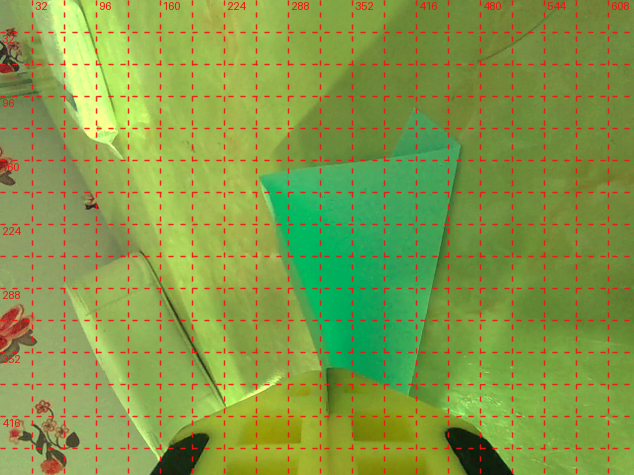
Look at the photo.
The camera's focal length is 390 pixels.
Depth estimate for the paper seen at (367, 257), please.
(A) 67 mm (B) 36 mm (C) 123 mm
(C)
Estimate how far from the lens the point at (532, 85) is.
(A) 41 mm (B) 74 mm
(B)
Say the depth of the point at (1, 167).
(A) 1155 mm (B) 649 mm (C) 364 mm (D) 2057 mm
(B)
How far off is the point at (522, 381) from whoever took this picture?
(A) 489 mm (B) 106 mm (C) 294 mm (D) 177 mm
(B)
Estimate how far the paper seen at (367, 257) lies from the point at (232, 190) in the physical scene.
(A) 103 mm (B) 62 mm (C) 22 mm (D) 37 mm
(A)
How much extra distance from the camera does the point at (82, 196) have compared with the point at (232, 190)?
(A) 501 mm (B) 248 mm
(A)
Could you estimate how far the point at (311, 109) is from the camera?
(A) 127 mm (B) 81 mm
(A)
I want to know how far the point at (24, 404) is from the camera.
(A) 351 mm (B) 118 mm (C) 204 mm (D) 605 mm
(D)
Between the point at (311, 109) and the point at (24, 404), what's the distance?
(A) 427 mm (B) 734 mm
(B)
